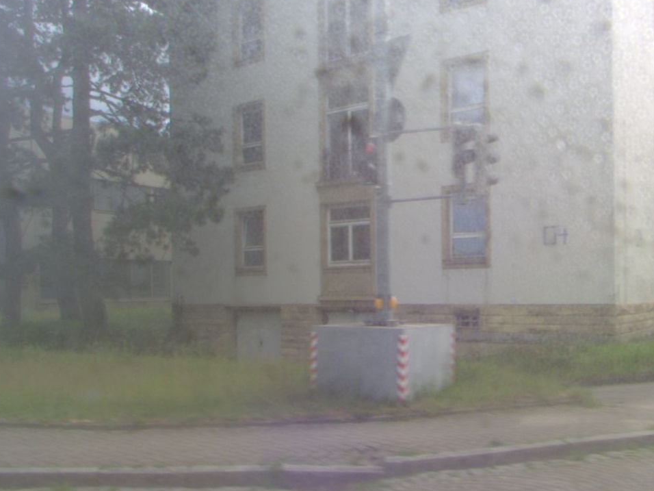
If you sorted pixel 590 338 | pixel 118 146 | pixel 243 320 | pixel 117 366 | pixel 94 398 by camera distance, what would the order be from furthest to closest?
pixel 243 320 → pixel 118 146 → pixel 590 338 → pixel 117 366 → pixel 94 398

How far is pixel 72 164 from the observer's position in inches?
728

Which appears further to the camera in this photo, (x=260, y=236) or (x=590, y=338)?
(x=260, y=236)

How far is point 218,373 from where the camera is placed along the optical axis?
30.6 ft

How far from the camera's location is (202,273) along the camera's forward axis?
2548cm

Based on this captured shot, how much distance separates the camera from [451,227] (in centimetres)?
1896

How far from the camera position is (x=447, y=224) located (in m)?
18.9

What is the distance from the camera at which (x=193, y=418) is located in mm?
7939

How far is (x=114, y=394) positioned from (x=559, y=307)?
11473 mm

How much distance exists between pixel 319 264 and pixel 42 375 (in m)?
13.1

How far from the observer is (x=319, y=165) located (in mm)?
22056

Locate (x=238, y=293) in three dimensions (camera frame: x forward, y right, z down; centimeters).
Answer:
(2425, -303, 164)

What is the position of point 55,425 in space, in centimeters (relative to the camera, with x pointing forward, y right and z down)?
(818, -308, 200)

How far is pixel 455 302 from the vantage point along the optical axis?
1861 cm

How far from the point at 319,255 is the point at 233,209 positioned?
4243 mm

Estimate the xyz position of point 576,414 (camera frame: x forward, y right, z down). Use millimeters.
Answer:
(7705, 3011, 1960)

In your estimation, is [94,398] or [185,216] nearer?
[94,398]

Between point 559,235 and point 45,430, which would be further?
point 559,235

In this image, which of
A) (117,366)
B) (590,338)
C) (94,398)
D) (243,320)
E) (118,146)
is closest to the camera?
(94,398)

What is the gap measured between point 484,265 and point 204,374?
34.8 feet

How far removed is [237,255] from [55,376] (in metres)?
13.9

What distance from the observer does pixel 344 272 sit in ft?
69.5

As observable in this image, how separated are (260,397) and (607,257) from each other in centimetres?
1082
